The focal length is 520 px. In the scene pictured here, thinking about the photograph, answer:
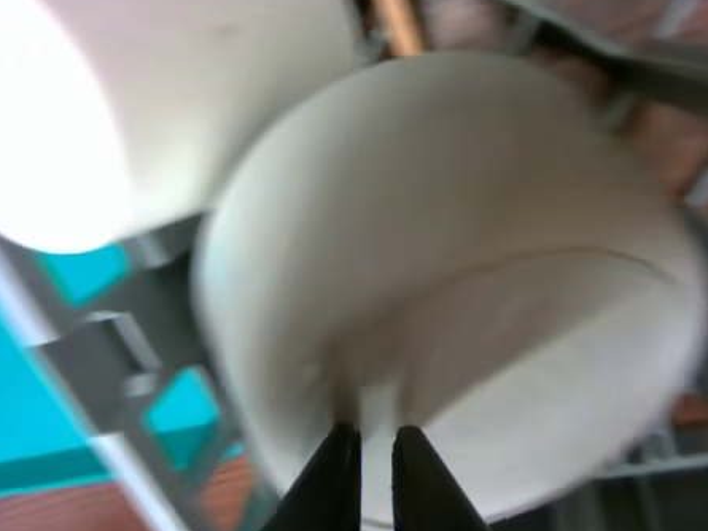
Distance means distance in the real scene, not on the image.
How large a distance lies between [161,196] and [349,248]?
0.143ft

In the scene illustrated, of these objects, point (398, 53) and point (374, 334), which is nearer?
point (374, 334)

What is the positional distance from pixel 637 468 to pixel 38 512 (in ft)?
1.184

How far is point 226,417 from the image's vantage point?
18.5 cm

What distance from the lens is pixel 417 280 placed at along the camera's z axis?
0.293 ft

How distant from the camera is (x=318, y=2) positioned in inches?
5.16

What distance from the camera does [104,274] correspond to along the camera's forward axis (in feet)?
0.806

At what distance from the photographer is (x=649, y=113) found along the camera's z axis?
0.546 feet

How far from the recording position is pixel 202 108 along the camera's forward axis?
4.13 inches

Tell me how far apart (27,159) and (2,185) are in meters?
0.011

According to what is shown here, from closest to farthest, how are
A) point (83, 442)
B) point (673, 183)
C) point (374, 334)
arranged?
1. point (374, 334)
2. point (673, 183)
3. point (83, 442)

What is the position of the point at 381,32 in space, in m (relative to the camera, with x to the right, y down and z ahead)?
(0.009, -0.072, 0.159)

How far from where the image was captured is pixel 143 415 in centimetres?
14.8

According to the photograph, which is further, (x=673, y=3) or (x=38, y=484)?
(x=38, y=484)

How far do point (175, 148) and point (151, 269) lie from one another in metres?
0.075

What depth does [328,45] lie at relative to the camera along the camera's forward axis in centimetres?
13.5

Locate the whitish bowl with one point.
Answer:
(474, 266)

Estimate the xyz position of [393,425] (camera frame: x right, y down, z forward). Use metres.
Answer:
(0.007, 0.028, 0.092)
